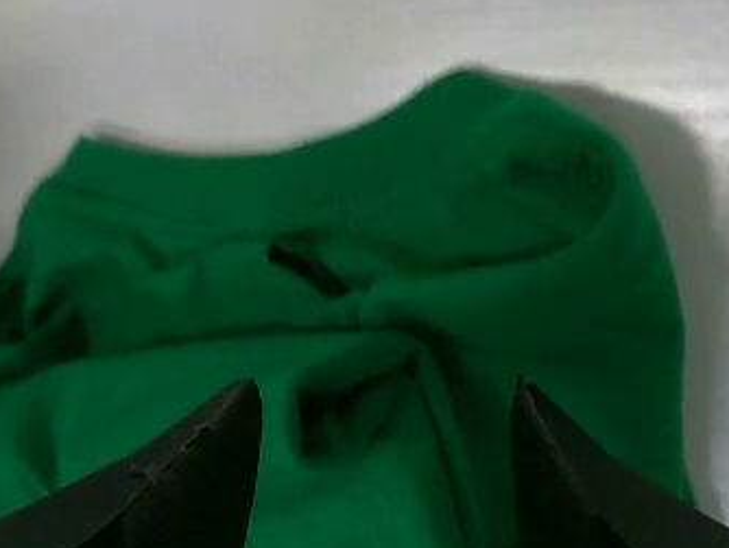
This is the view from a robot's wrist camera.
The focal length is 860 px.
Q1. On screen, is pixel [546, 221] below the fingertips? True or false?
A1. False.

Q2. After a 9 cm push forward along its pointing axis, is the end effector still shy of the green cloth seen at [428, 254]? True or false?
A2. False.

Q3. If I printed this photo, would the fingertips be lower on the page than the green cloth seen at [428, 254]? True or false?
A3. True.

